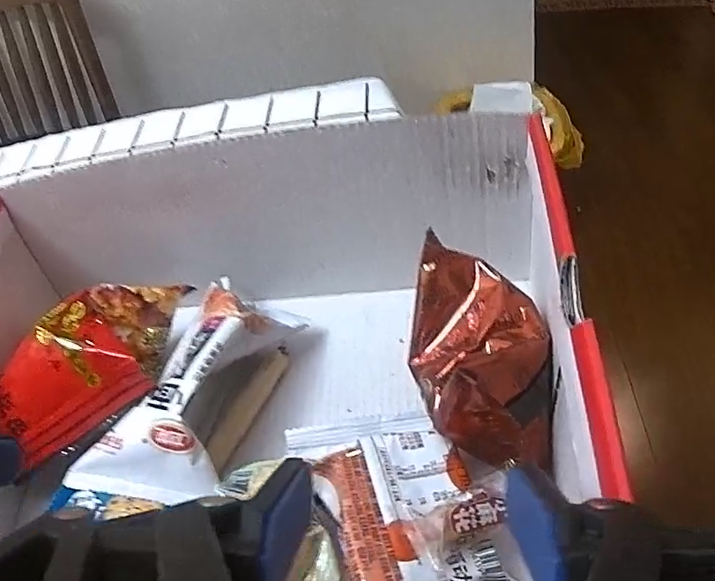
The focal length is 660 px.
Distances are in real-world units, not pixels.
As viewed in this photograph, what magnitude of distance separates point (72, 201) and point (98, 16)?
3.083 ft

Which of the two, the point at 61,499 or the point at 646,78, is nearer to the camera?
the point at 61,499

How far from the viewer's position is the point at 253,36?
1111 millimetres

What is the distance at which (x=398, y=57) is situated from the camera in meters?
1.16

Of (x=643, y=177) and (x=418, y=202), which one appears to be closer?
(x=418, y=202)

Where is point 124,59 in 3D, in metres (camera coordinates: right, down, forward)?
(-0.440, -0.432, 1.124)

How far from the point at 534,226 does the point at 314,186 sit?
9.9cm

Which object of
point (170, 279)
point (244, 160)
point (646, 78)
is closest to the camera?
point (244, 160)

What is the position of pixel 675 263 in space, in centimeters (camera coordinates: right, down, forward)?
(64.1, -6.1, 121.9)

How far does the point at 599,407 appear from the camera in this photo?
16.7cm

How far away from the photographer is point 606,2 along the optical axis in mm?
2006

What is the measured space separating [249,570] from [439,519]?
0.479 ft

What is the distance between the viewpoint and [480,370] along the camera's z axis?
22.8 cm

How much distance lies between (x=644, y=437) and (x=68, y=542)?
41.62 inches

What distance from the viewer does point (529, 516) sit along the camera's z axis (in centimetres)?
10.5

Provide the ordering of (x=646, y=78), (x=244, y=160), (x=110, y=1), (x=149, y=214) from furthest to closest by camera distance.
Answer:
(x=646, y=78)
(x=110, y=1)
(x=149, y=214)
(x=244, y=160)

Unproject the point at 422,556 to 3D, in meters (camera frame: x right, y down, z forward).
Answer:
(0.021, 0.091, 0.211)

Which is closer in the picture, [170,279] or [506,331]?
[506,331]

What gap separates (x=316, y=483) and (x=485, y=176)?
5.85 inches

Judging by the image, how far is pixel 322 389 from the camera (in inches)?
12.13

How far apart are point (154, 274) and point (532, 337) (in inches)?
7.93

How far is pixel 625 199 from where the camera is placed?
1.37m

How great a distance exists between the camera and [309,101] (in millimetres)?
476
